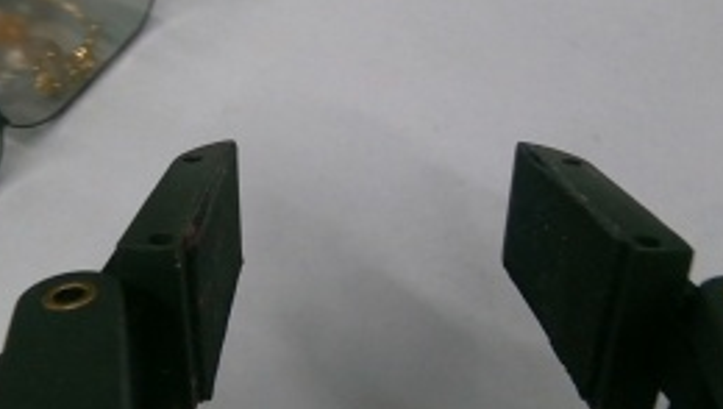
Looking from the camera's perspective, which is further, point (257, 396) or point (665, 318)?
point (257, 396)

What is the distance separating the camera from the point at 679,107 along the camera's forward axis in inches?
6.08

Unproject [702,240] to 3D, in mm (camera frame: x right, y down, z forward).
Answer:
(73, 8, 135)

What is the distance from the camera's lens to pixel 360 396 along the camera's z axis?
0.379 feet

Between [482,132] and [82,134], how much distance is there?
9.9 cm

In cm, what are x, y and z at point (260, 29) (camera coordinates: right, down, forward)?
(-2.9, -4.9, 16.6)

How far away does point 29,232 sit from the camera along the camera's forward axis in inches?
5.18

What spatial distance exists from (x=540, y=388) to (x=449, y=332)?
0.02 m

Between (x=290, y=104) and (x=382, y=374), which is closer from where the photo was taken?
(x=382, y=374)

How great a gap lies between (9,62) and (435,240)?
0.10 m

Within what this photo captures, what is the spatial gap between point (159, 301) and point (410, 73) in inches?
4.19

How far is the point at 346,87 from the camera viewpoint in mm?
155

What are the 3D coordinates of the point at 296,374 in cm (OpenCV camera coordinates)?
(-1.3, 3.2, 11.7)

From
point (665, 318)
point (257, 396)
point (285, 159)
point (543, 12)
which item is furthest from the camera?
point (543, 12)

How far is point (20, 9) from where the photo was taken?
0.12 metres

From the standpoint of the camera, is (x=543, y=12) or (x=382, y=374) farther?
(x=543, y=12)

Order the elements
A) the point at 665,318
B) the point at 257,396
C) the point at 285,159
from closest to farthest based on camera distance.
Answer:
the point at 665,318 → the point at 257,396 → the point at 285,159

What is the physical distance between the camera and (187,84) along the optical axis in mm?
155

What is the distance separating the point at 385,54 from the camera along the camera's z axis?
0.16 metres

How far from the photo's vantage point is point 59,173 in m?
0.14

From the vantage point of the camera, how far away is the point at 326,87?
0.15m

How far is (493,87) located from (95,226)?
103 millimetres

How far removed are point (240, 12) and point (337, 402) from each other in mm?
111
